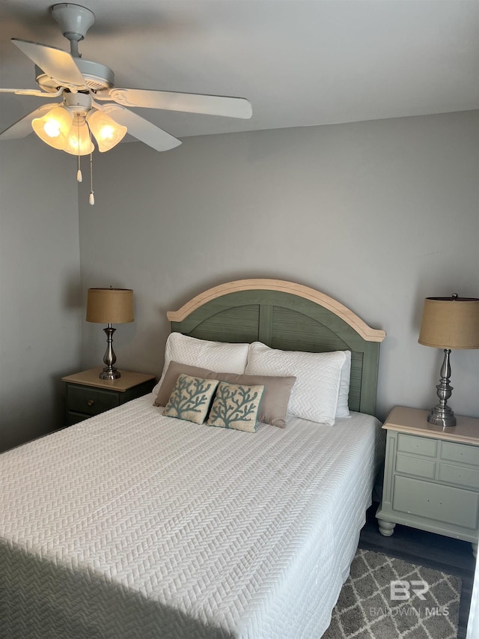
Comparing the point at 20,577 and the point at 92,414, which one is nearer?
the point at 20,577

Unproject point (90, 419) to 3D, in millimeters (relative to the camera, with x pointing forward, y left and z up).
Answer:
(2926, 878, -588)

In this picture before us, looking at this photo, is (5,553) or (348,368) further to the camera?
(348,368)

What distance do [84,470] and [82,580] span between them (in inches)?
27.3

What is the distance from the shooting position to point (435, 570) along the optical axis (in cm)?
253

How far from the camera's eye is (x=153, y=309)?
12.7 ft

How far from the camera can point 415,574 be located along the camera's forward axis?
2494 millimetres

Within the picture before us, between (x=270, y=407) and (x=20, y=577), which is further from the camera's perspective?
(x=270, y=407)

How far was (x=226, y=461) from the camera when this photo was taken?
2.38m

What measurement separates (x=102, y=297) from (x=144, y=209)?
30.0 inches

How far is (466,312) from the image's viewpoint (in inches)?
101

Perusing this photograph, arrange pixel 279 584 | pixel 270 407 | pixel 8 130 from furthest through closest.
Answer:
1. pixel 270 407
2. pixel 8 130
3. pixel 279 584

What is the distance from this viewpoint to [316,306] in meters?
3.20

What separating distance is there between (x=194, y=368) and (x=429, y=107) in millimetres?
2050

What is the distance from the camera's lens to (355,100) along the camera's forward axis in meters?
2.66

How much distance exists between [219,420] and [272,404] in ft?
1.03

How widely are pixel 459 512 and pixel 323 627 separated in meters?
1.08

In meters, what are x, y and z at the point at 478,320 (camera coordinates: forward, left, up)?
(2.60, -1.26, -0.01)

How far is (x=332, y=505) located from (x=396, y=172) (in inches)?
77.8

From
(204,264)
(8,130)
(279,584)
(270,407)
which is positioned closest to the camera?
(279,584)

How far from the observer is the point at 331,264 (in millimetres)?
3219

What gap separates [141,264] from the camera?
3.89 meters

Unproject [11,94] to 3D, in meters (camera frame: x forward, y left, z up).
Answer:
(2.65, 1.22, 1.21)
